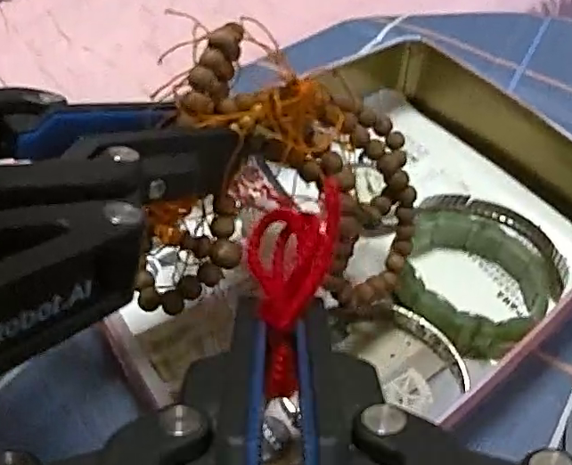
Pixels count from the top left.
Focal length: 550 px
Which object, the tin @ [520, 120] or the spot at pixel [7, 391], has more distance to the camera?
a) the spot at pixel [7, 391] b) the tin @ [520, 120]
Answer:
b
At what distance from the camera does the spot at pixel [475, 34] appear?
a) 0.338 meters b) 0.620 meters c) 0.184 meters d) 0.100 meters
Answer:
a
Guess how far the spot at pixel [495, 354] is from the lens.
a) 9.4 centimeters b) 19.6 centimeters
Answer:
b
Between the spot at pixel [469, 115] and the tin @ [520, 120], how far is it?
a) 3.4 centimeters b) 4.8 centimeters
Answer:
a
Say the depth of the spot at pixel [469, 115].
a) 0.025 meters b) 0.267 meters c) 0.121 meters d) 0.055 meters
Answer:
b
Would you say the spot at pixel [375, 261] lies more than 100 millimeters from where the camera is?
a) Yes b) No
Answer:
a
